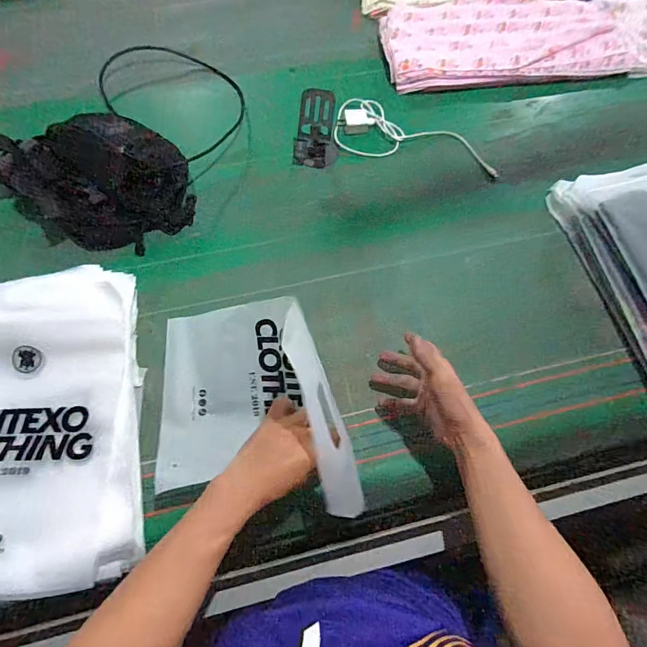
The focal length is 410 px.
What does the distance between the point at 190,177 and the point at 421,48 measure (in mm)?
534

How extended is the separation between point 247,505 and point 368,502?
0.162 meters

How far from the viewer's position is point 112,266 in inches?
26.32

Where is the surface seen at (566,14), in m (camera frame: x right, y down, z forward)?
(0.519, -0.660, 0.882)

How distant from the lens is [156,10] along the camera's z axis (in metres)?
1.025

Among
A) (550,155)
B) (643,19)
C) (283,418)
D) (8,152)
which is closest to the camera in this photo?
(283,418)

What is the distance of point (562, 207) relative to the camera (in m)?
0.685

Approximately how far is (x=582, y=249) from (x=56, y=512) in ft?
2.695

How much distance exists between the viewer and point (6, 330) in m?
0.557

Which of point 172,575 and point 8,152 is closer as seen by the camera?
point 172,575

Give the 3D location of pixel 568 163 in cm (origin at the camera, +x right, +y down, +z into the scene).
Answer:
(45.1, -29.5, 76.2)

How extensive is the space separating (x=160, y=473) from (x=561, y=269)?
671 mm

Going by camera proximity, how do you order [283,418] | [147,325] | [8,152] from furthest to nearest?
[8,152] > [147,325] > [283,418]

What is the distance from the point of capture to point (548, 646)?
0.332 metres

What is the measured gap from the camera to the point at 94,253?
674 mm

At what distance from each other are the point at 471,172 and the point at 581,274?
0.256 m

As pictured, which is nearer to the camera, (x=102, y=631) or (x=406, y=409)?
(x=102, y=631)

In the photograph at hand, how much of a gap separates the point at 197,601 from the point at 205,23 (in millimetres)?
1176

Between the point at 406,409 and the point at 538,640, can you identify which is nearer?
the point at 538,640

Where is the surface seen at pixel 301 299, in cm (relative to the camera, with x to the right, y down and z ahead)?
(-3.4, -3.8, 65.5)

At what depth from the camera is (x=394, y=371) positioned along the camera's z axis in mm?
568

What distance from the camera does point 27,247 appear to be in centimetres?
67.1

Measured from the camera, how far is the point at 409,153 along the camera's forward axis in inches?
30.11
